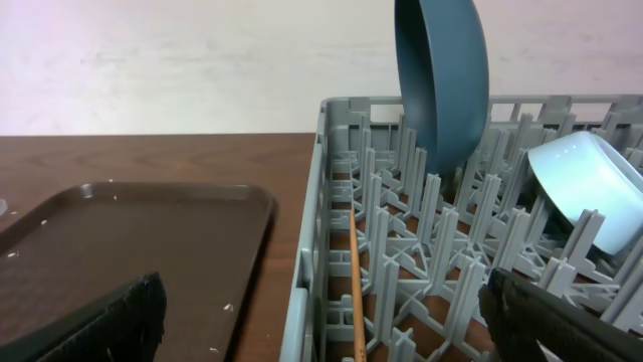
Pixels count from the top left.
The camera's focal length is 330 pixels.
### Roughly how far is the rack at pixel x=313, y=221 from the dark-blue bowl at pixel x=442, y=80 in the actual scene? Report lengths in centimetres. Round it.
14 cm

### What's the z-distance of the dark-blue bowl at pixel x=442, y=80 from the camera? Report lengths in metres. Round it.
0.24 m

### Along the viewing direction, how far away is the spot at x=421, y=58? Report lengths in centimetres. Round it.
37 cm

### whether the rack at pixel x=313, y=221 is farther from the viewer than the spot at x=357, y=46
nope

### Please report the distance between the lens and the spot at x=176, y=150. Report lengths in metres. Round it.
0.58 m

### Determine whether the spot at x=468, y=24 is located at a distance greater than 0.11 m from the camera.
yep

